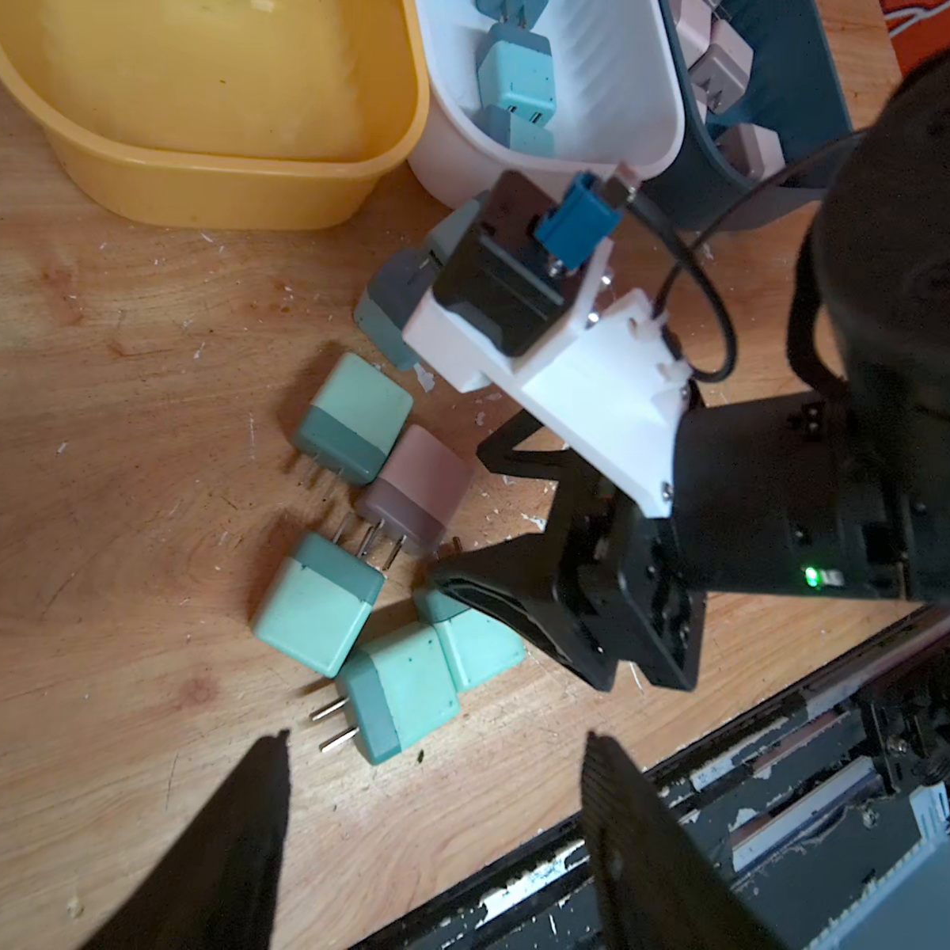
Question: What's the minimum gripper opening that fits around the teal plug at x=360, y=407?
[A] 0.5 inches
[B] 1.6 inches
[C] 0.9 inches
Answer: [B]

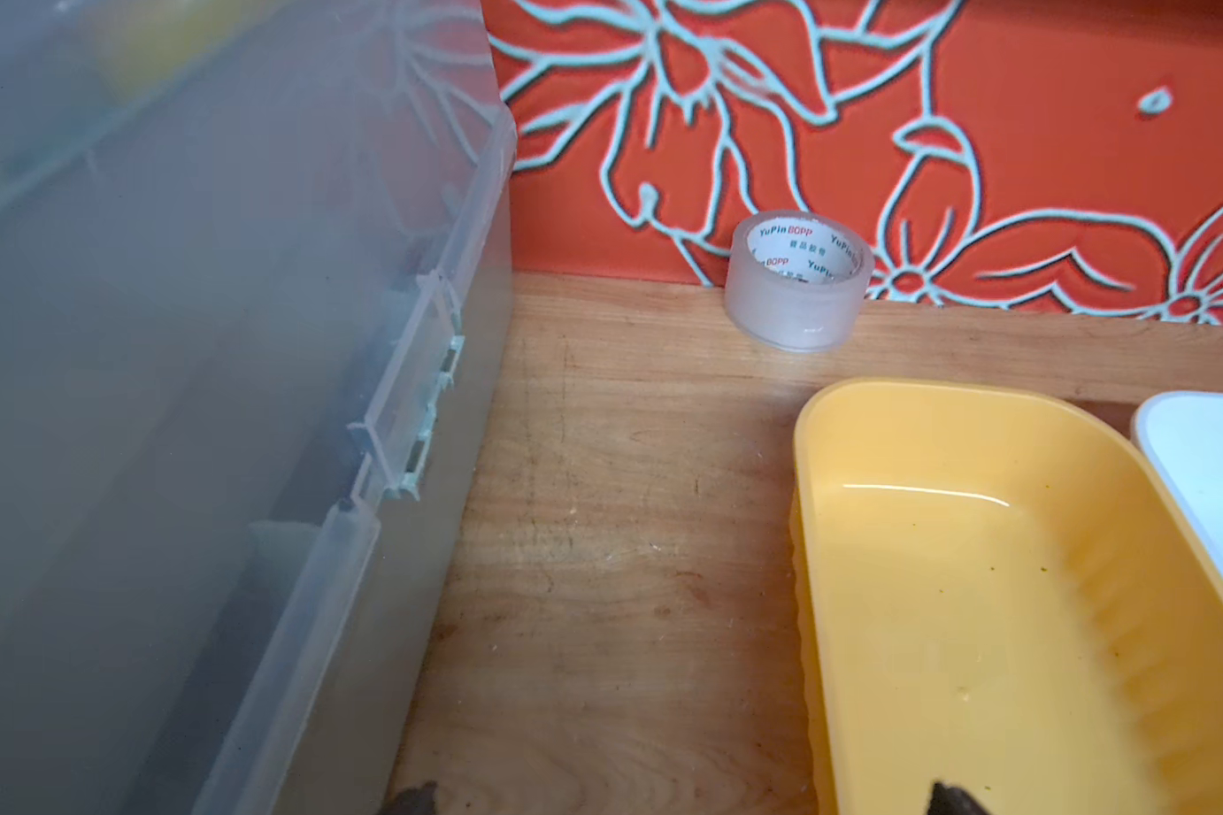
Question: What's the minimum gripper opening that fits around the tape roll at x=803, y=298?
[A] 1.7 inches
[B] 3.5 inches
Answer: [B]

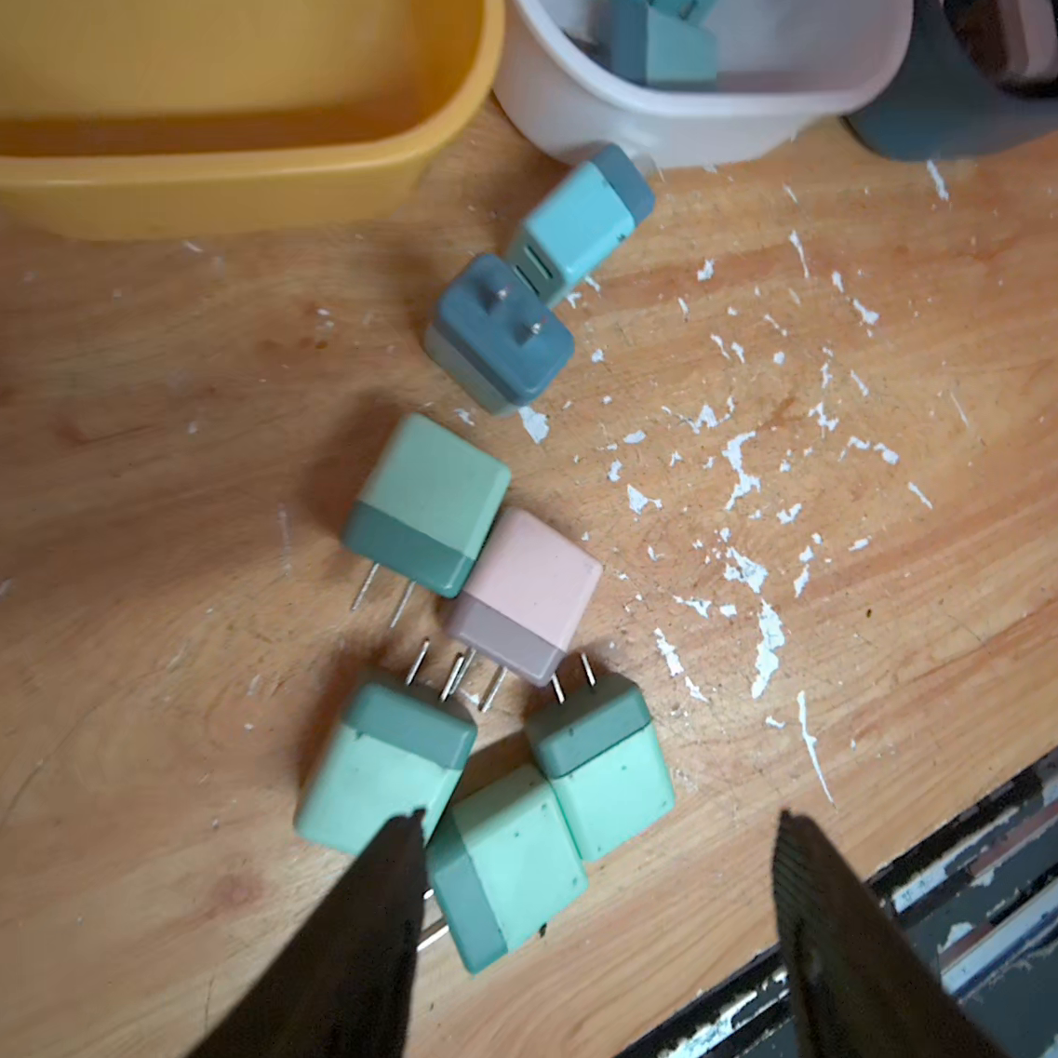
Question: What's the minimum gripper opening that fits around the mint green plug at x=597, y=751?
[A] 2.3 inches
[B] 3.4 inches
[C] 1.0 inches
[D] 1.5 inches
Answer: [D]

